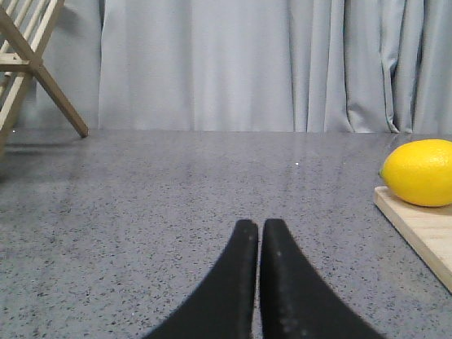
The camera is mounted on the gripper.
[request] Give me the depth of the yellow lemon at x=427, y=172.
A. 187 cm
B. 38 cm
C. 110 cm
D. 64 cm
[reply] B.
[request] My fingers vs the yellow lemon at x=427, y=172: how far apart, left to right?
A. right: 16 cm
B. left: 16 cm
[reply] A.
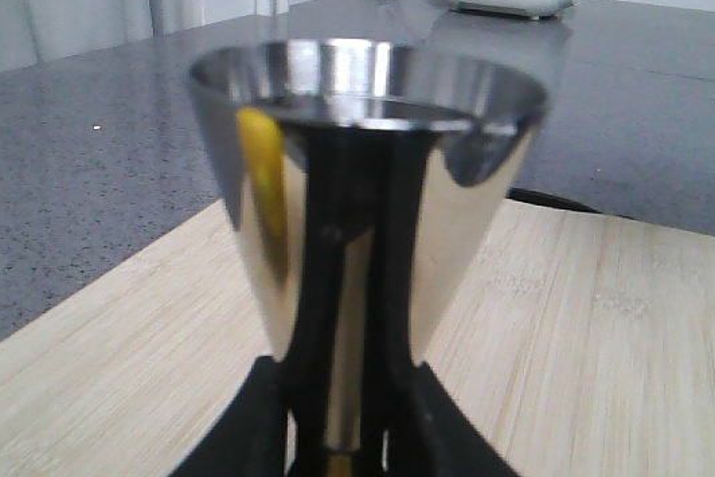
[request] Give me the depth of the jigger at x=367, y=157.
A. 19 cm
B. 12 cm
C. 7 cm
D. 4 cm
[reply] C.
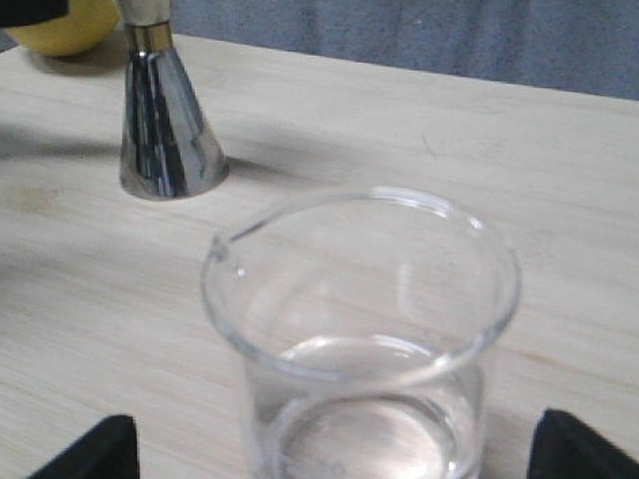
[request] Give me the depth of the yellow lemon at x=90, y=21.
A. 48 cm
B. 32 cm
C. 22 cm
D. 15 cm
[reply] B.
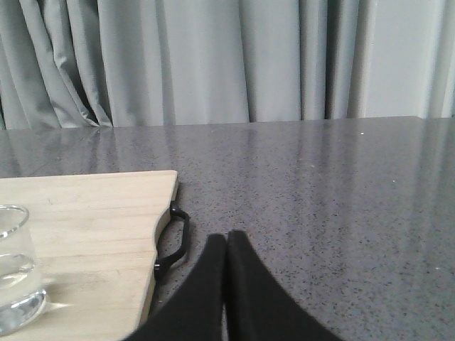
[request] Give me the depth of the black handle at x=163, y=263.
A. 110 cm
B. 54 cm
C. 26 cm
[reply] C.
